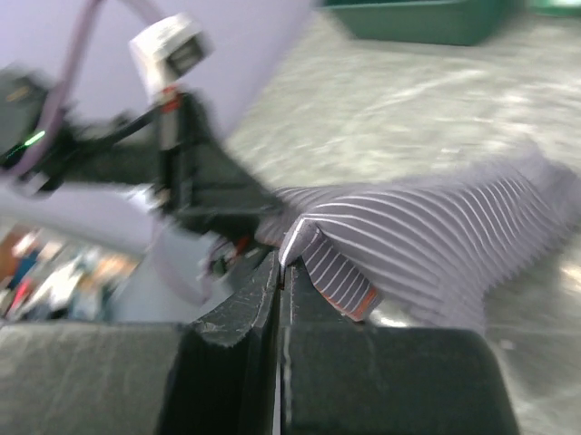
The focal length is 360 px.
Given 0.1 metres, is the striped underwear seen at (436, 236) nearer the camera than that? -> Nope
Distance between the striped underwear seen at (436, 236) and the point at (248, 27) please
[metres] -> 0.697
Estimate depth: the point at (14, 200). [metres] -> 0.699
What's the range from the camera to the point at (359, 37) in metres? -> 0.608
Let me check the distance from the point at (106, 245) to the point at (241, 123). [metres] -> 0.423
